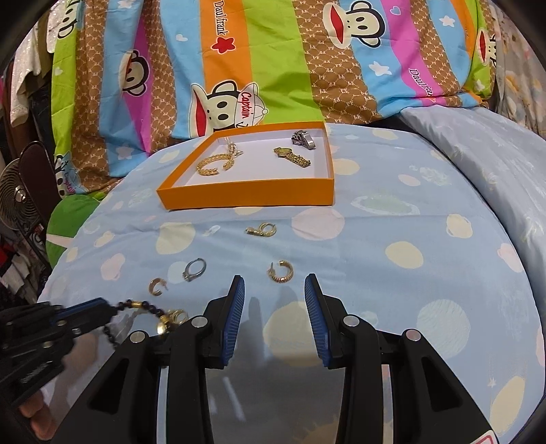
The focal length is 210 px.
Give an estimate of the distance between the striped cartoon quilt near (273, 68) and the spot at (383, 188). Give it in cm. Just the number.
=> 44.4
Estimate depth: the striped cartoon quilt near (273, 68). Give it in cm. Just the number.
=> 43.1
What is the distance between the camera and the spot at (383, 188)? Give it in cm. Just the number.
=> 21.7
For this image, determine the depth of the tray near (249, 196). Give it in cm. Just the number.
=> 21.7
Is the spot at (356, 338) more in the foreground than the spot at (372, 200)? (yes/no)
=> yes
